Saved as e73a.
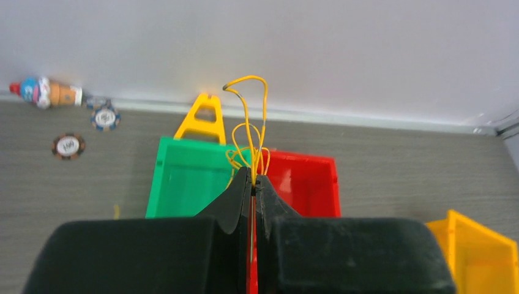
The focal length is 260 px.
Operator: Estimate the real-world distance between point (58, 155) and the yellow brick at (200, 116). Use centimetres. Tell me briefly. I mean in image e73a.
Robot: Around 20.6 centimetres.
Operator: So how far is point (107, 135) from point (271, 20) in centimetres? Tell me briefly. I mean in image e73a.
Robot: 28.5 centimetres
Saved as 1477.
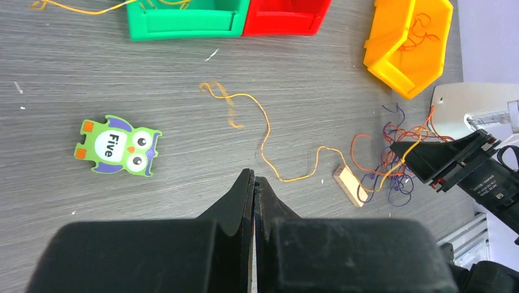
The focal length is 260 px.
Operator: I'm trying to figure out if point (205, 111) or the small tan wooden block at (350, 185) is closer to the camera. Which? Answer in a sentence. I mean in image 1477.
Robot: The closer one is point (205, 111).
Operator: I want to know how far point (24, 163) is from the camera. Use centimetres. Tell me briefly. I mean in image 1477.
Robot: Estimated at 22.7 centimetres.
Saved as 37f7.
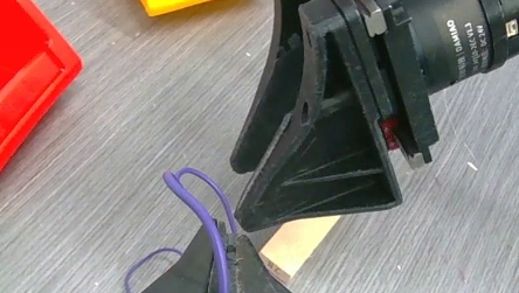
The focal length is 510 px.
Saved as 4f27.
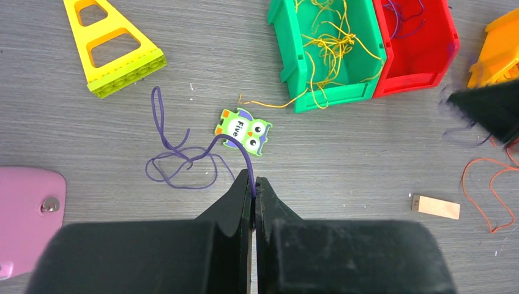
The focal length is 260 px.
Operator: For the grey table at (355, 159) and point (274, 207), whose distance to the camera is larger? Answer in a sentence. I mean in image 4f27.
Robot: The farther one is the grey table at (355, 159).
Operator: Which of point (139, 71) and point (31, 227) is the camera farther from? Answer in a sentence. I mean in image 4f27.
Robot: It's point (139, 71).
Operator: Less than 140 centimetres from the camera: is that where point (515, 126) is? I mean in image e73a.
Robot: yes
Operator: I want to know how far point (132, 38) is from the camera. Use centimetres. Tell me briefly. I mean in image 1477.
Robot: About 24.8 centimetres.
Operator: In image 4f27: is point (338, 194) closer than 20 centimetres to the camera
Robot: no
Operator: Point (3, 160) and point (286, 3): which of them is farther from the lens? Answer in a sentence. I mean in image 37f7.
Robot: I'd go with point (3, 160).
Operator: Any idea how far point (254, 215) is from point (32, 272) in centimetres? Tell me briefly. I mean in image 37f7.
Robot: ~14.3 centimetres
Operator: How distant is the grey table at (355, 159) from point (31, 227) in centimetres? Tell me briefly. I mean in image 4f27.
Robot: Looks like 40.5 centimetres.
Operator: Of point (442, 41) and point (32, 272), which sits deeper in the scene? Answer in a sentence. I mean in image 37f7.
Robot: I'd go with point (32, 272).
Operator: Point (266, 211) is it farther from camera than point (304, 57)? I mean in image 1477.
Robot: no
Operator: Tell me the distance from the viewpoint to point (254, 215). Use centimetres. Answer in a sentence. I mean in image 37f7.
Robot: I'd say 24.7 centimetres.
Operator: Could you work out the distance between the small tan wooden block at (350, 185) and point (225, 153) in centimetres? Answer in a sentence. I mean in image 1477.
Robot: I'd say 21.7 centimetres.
